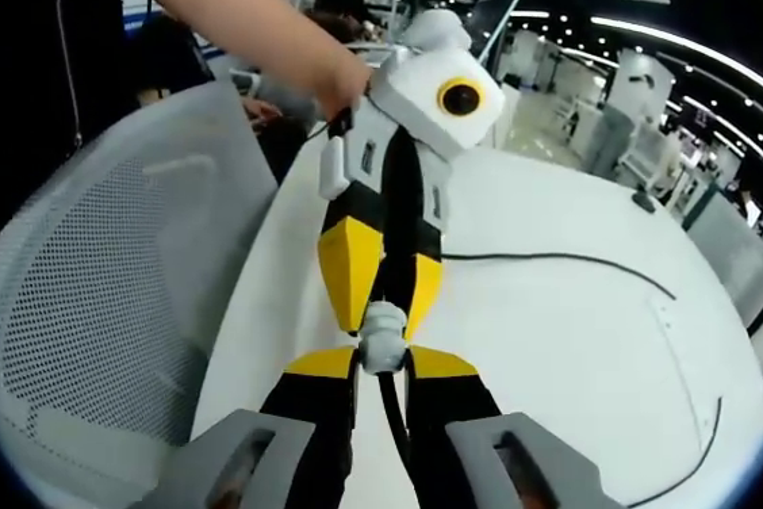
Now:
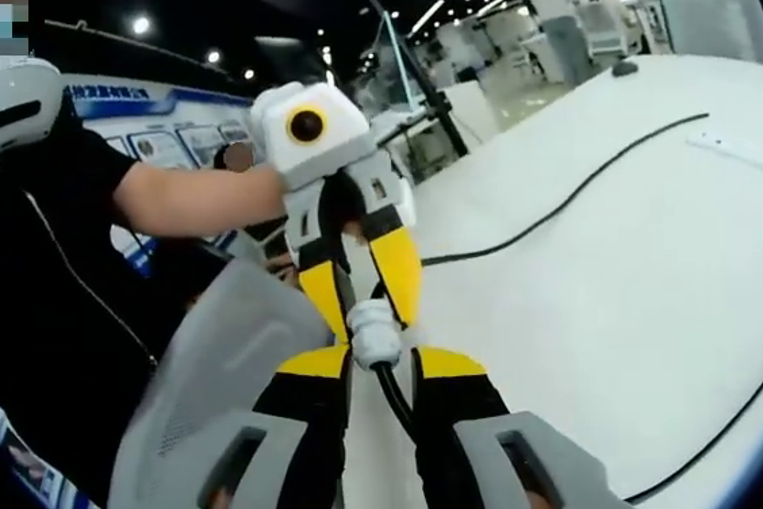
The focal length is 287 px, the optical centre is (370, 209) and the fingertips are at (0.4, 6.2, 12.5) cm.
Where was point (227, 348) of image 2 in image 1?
[152, 158]
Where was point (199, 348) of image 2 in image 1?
[130, 150]
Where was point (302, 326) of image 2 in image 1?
[231, 174]
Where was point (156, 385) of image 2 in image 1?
[67, 169]
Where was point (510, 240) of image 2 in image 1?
[472, 256]
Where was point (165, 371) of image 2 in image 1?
[83, 159]
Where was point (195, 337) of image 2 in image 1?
[133, 138]
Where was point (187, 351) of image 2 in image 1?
[117, 147]
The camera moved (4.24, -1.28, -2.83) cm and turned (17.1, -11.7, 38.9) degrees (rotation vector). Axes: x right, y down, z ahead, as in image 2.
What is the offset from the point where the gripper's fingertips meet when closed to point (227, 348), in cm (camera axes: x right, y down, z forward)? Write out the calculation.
Match in image 1: (152, 158)
Lens distortion: too large to triangulate
Depth ≈ 26.4 cm
Right of the camera ≈ -15.9 cm
Down from the camera ≈ 15.6 cm
Offset = (right, down, depth) − fingertips = (-15.9, 15.6, 26.4) − (0.4, 6.2, 12.5) = (-16.3, 9.4, 13.9) cm
If I closed now, would that point be between the fingertips? no
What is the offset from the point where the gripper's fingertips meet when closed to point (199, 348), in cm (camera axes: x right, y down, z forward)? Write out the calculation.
Match in image 1: (130, 150)
Lens distortion: too large to triangulate
Depth ≈ 24.4 cm
Right of the camera ≈ -18.5 cm
Down from the camera ≈ 15.1 cm
Offset = (right, down, depth) − fingertips = (-18.5, 15.1, 24.4) − (0.4, 6.2, 12.5) = (-18.9, 8.9, 11.9) cm
If I closed now, would that point be between the fingertips? no
